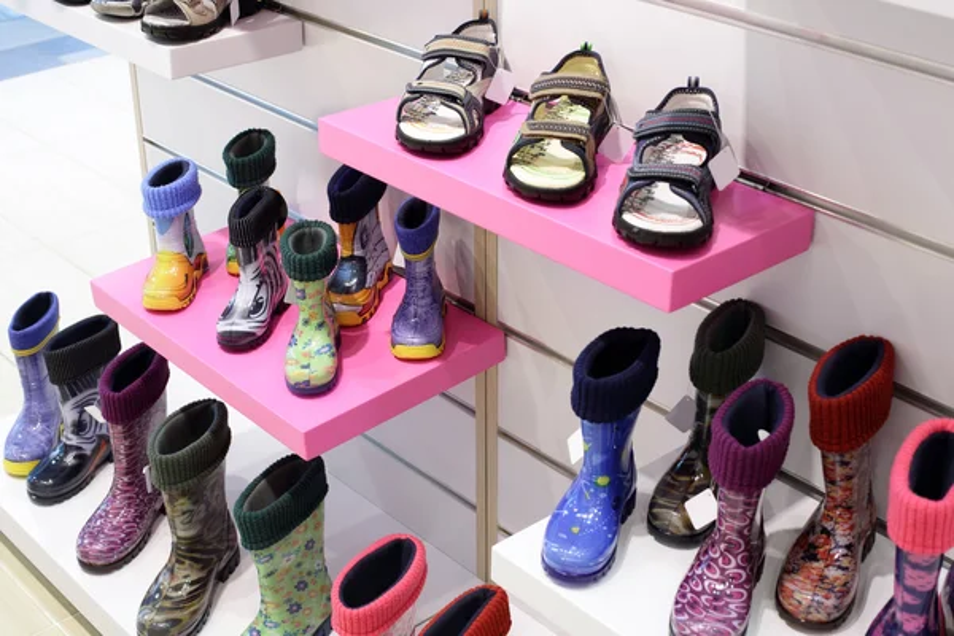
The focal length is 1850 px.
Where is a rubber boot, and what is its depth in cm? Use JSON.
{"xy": [846, 485], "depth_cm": 161.0}
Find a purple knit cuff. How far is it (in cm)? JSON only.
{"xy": [744, 436], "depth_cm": 163.6}
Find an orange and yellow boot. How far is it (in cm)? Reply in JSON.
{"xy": [174, 236], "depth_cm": 206.3}
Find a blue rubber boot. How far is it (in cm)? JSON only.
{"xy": [603, 455], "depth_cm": 169.2}
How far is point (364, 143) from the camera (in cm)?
177.0
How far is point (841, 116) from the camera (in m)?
1.57
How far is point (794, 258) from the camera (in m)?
1.67
